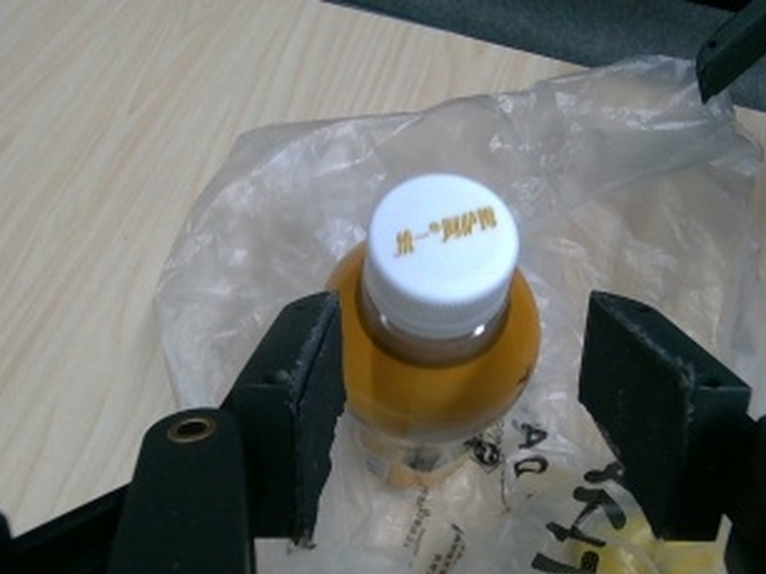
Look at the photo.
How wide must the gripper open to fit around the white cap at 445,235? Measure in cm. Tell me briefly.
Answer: The estimated width of the white cap at 445,235 is 3 cm.
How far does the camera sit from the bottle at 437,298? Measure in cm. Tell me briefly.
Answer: The estimated depth of the bottle at 437,298 from the camera is 10 cm.
